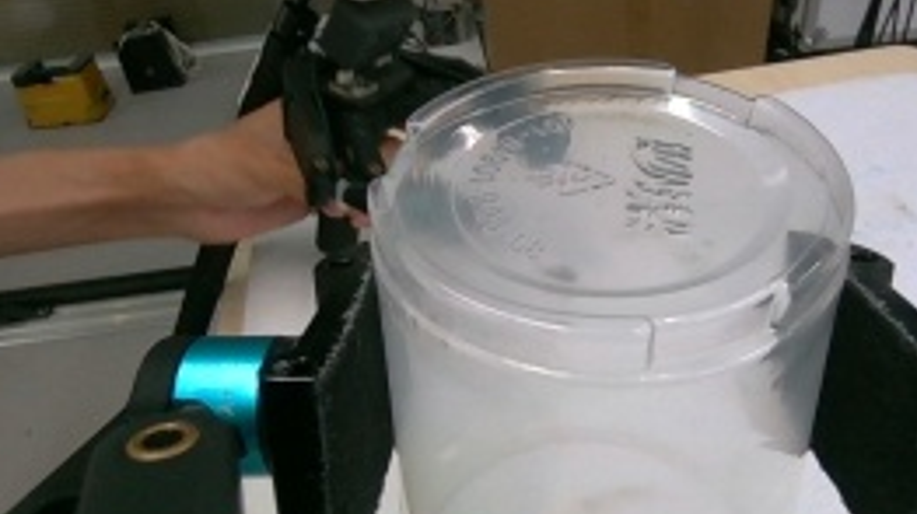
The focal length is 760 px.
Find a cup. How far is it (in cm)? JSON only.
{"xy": [614, 204], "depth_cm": 8.4}
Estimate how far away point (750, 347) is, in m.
0.07
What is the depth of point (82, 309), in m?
1.36
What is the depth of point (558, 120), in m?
0.10
